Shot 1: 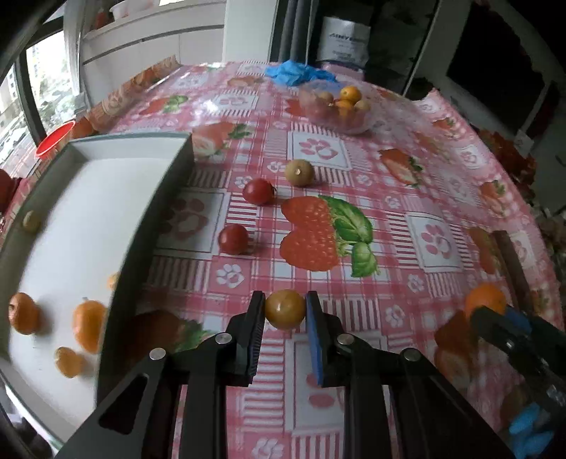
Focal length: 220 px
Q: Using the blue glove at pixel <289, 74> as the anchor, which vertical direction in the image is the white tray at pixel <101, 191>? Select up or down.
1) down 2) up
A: 1
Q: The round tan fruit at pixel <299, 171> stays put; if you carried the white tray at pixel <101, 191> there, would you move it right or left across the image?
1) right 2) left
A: 1
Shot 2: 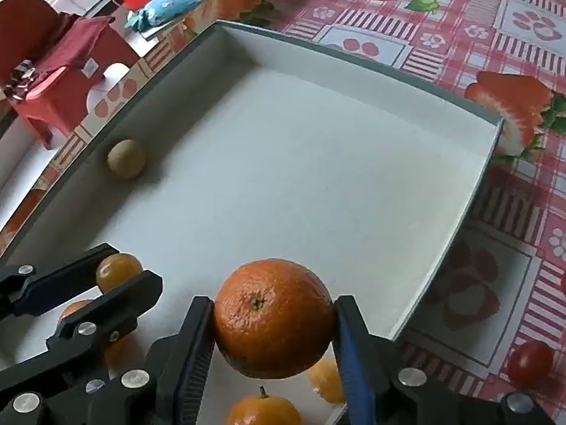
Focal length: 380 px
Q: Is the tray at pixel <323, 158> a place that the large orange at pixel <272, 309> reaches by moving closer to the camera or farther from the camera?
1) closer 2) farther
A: 2
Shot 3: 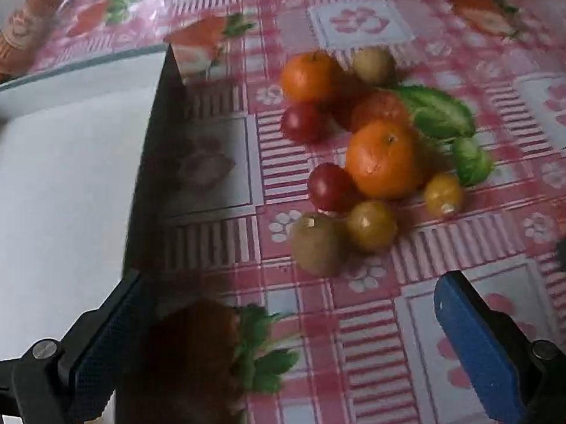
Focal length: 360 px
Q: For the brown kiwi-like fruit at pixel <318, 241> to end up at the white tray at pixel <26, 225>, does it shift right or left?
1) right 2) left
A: 2
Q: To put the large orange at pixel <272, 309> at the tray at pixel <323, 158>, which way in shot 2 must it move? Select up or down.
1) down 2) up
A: 2
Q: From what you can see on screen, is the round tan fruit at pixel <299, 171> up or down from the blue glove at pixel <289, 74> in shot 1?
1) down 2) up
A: 1
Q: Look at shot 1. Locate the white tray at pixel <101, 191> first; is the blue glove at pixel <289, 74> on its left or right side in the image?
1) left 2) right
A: 2
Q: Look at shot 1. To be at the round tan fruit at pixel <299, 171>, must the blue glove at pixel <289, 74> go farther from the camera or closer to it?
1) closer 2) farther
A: 1
